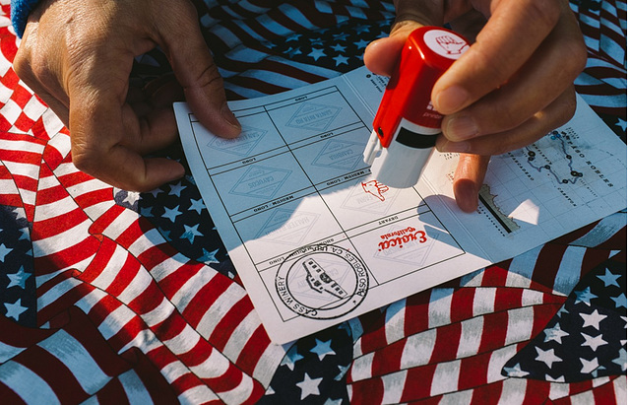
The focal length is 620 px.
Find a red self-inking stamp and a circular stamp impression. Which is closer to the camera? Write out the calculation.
Red self-inking stamp: at (410, 107), depth ≈ 24.4 cm
Circular stamp impression: at (322, 282), depth ≈ 27.9 cm
Comparison: 24.4 < 27.9
Closer: red self-inking stamp
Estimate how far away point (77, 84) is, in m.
0.284
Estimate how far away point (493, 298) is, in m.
0.283
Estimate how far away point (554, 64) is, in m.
0.255
